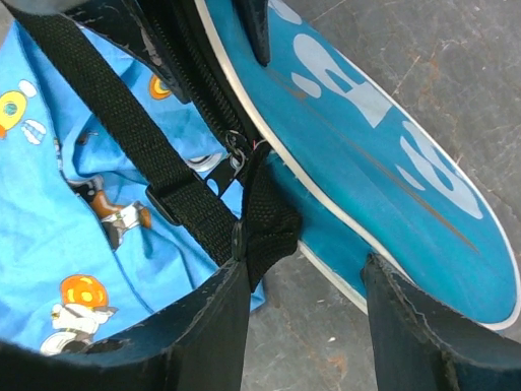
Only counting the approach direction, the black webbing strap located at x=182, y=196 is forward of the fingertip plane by 2.7 centimeters.
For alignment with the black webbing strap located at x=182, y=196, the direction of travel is left.
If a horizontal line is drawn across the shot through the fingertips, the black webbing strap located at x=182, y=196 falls above it.
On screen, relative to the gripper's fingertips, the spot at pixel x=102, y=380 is lower.
